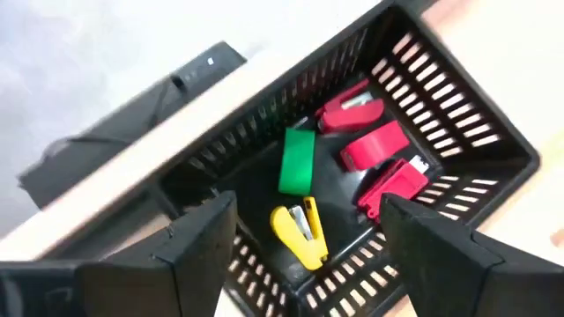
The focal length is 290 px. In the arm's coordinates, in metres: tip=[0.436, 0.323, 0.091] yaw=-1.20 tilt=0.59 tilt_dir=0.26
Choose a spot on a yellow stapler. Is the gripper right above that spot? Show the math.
Yellow stapler: at (300, 237)
Going straight down, the gripper lands at: (295, 217)
Offset right in the image ≈ 0.002 m
Offset up in the image ≈ -0.011 m
Image right, in the arm's axes = (cos(yaw), sin(yaw)) = (cos(-1.20), sin(-1.20)) = (0.362, -0.932)
Image up, in the arm's axes = (-sin(yaw), cos(yaw)) = (0.932, 0.362)
Move = offset right × image right + offset up × image up = 0.002 × (0.362, -0.932) + (-0.011) × (0.932, 0.362) = (-0.010, -0.006) m
New position = tip + move = (0.436, 0.323) + (-0.010, -0.006) = (0.426, 0.317) m
Distance to move = √((-0.010)² + (-0.006)²) = 0.012 m
Lined up (within 0.02 m)? 0.012 < 0.02, so yes
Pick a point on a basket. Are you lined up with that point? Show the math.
Basket: at (458, 115)
Going straight down, the gripper lands at: (295, 217)
Offset right in the image ≈ 0.087 m
Offset up in the image ≈ 0.054 m
Image right, in the arm's axes = (cos(yaw), sin(yaw)) = (cos(-1.20), sin(-1.20)) = (0.362, -0.932)
Image up, in the arm's axes = (-sin(yaw), cos(yaw)) = (0.932, 0.362)
Move = offset right × image right + offset up × image up = 0.087 × (0.362, -0.932) + 0.054 × (0.932, 0.362) = (0.082, -0.062) m
New position = tip + move = (0.436, 0.323) + (0.082, -0.062) = (0.518, 0.261) m
Distance to move = √(0.082² + (-0.062)²) = 0.103 m
Lined up (within 0.02 m)? 0.103 ≥ 0.02, so no
